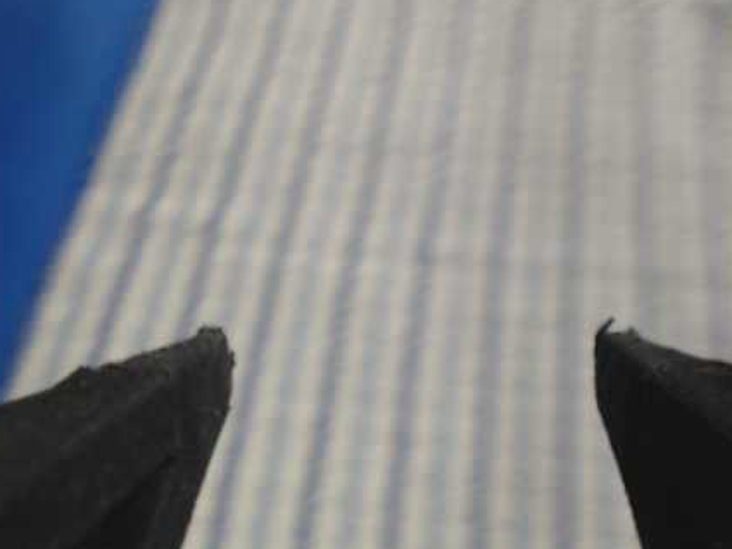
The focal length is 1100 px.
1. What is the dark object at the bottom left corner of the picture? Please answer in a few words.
A black gripper finger
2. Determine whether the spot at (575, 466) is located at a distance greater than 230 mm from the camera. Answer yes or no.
Yes.
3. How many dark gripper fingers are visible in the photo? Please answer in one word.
Two
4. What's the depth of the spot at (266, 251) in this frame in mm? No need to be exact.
393 mm.
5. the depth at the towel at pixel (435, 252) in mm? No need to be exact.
391 mm.
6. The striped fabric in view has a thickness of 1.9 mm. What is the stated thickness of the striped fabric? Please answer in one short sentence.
The striped fabric is stated to be 1.9 mm thick.
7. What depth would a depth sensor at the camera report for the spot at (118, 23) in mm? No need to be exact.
476 mm.
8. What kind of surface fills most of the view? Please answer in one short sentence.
Most of the view is filled by a pale fabric surface with bluish-grey stripes.
